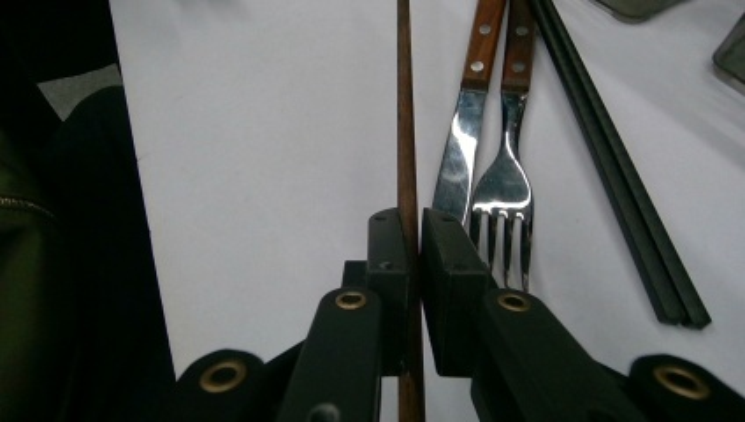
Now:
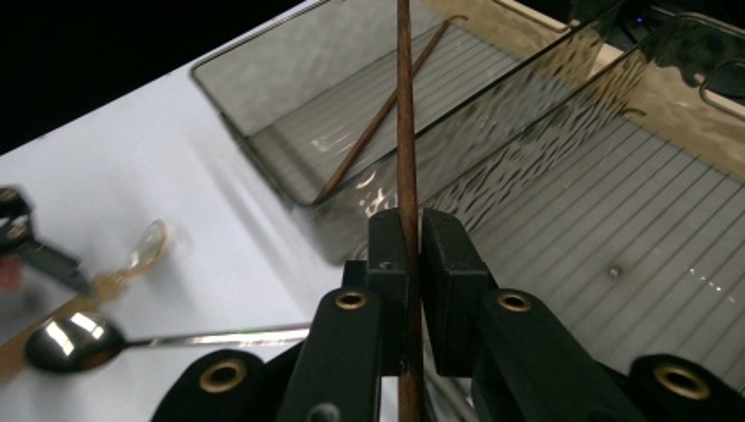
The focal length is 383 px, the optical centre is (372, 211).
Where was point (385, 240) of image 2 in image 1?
on the gripper
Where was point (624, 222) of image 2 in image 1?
out of view
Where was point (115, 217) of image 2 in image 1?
out of view
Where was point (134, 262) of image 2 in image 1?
out of view
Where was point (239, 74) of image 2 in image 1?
out of view
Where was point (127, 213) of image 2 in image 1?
out of view
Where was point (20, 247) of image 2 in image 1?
moved
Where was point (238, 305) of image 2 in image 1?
out of view
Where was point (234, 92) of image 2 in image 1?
out of view
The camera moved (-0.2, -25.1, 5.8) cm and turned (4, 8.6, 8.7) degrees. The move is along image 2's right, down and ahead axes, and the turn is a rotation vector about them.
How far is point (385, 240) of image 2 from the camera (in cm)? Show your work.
In image 1: it moves with the camera, so can't triangulate
Depth: about 8.6 cm
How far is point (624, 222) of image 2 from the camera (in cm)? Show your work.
In image 1: out of view, so can't triangulate
Depth: about 24.1 cm
